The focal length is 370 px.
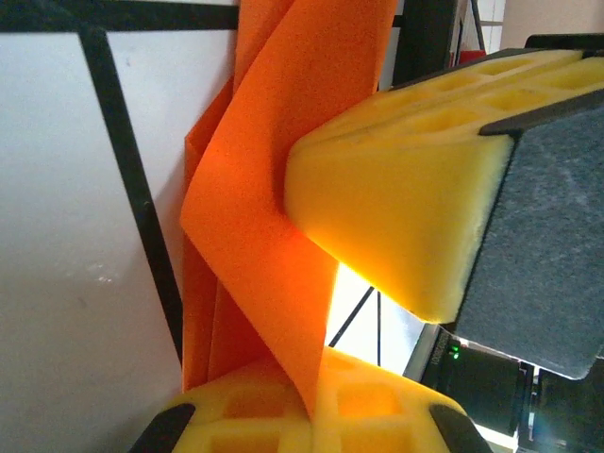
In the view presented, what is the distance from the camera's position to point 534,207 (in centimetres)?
5.5

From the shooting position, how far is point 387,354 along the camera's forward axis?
199 mm

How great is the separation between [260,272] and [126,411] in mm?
33

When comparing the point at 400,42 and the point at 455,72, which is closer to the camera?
the point at 455,72

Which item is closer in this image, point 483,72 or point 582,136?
point 582,136

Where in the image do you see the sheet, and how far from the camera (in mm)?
(255, 236), 74 mm

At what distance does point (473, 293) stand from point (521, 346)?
17mm

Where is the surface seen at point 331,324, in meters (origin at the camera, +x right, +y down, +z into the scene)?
(0.011, 0.033, 0.128)

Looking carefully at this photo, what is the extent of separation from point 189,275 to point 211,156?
0.85 inches

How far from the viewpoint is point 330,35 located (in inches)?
3.11

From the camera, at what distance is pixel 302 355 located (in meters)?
0.083

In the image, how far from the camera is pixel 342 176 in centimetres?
6.5

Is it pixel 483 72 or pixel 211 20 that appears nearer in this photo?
pixel 211 20

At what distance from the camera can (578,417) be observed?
26.5 centimetres

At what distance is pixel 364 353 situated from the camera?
166mm

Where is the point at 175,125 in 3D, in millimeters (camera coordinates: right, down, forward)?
(-20, -17, 61)

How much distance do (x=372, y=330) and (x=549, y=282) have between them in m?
0.114

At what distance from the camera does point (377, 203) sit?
0.206 ft
